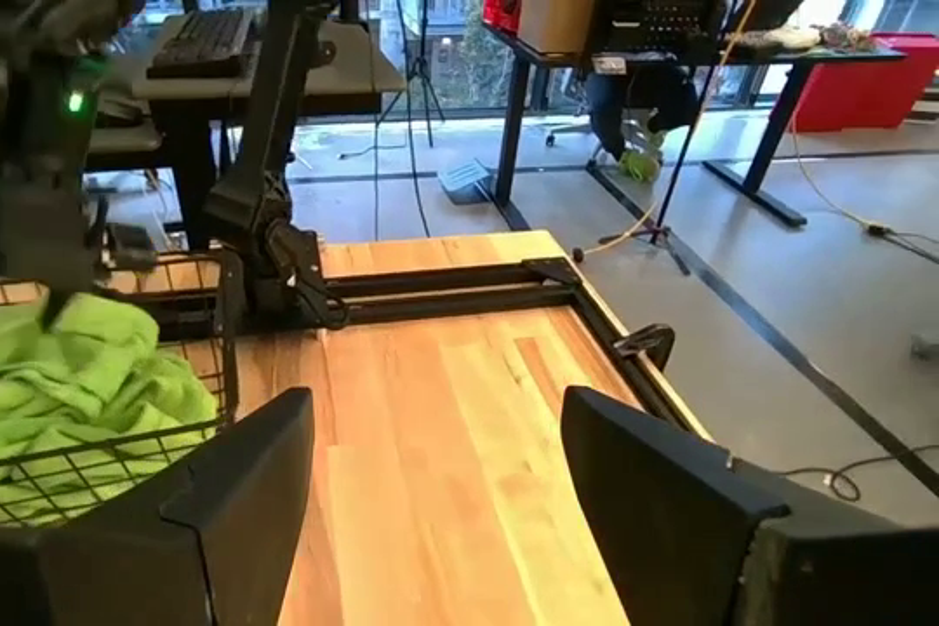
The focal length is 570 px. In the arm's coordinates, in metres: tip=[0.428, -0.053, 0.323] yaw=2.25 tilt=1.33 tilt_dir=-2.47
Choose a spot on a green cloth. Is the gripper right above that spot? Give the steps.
Green cloth: pixel (32, 392)
Where the gripper would land: below the image
Offset right in the image ~ -0.277 m
Offset up in the image ~ 0.235 m
Image right, in the arm's axes = (cos(yaw), sin(yaw)) = (cos(2.25), sin(2.25)) = (-0.628, 0.778)
Image up, in the arm's axes = (-sin(yaw), cos(yaw)) = (-0.778, -0.628)
Move = offset right * image right + offset up * image up = -0.277 * (-0.628, 0.778) + 0.235 * (-0.778, -0.628) = (-0.009, -0.363) m
New position = tip + move = (0.428, -0.053) + (-0.009, -0.363) = (0.419, -0.416) m
Distance to move = sqrt((-0.009)**2 + (-0.363)**2) = 0.363 m
Lined up (within 0.02 m)? 0.363 >= 0.02, so no
